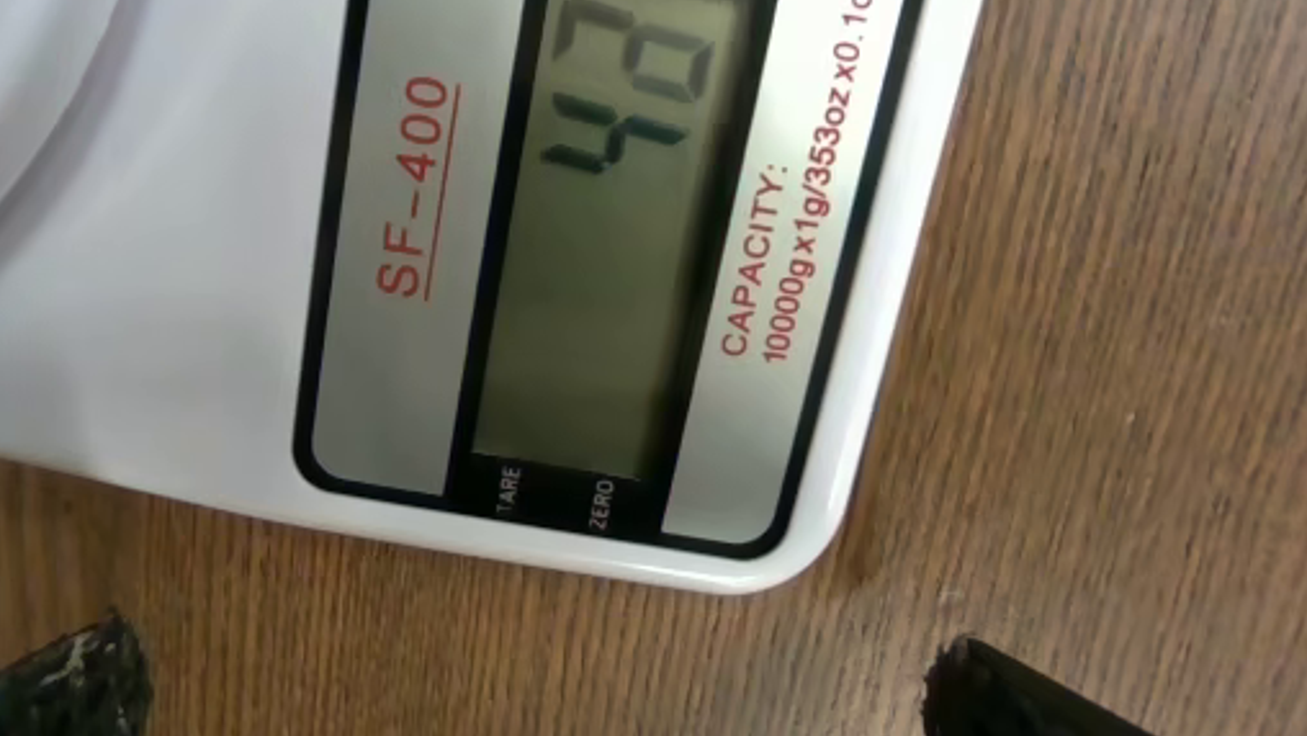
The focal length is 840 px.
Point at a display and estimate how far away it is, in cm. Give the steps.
Location: (644, 24)
Edge pixels: (512, 200), (699, 232)
Apparent size = sqrt((699 - 512)^2 + (232 - 200)^2) = 190 px
True size ≈ 2.0 cm
Depth = focal length * true size / apparent size = 840 * 2.0 / 190 = 8.8 cm
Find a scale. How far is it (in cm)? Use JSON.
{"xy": [392, 240], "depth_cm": 8.7}
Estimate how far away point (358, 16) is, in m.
0.08
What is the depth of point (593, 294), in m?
0.09
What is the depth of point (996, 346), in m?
0.10
